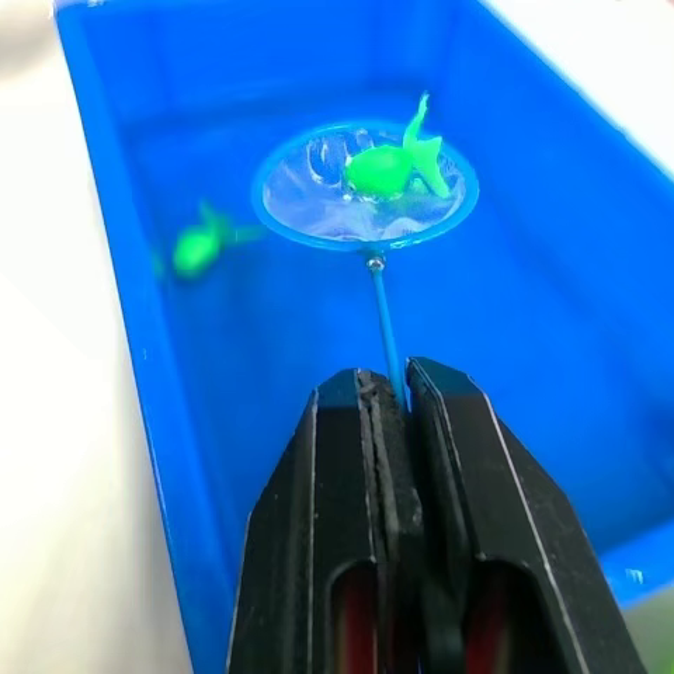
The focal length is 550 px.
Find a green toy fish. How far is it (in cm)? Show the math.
Position in the image: (379, 172)
Endpoints: (353, 157), (440, 145)
Size in the image = sqrt((440 - 353)^2 + (157 - 145)^2) = 88 px
Real size ≈ 3.2 cm
Distance from the camera = focal length * real size / size in the image = 550 * 3.2 / 88 = 20.0 cm
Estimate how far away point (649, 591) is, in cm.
11.5
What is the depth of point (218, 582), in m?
0.109
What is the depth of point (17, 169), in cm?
27.5
